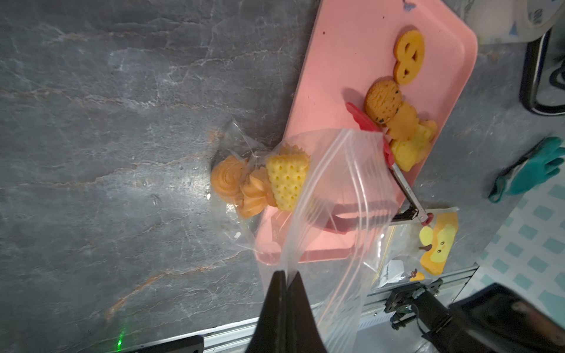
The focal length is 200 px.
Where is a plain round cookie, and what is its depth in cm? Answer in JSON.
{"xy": [383, 98], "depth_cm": 21.0}
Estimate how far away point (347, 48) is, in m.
0.184
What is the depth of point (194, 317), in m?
0.255
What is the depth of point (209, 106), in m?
0.164
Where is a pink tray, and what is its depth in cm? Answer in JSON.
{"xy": [357, 31], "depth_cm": 18.2}
